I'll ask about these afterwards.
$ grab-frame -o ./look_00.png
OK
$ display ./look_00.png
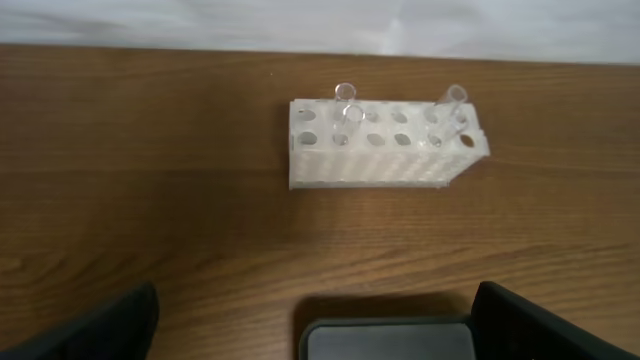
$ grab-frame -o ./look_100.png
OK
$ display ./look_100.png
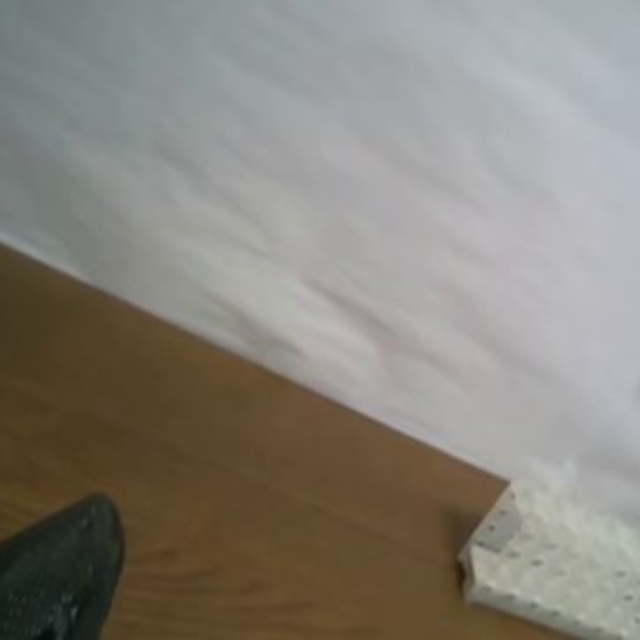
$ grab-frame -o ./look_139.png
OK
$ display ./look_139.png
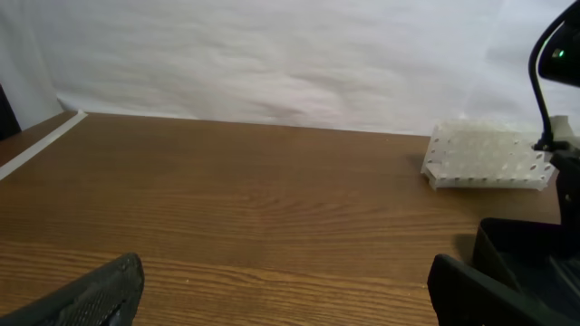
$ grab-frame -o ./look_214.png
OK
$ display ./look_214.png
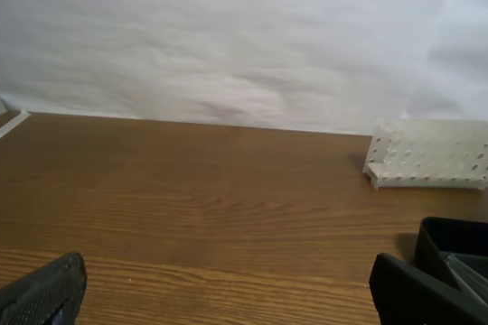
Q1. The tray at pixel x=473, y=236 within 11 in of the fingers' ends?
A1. No

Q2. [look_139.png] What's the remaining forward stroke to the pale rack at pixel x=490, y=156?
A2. 13.0 in

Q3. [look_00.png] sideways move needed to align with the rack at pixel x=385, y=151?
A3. 2.0 in to the right

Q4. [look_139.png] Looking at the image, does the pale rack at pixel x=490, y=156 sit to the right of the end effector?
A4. Yes

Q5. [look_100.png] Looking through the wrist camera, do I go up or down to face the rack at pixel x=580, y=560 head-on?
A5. Down

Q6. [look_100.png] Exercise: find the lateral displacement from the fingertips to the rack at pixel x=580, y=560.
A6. 4.9 in to the right

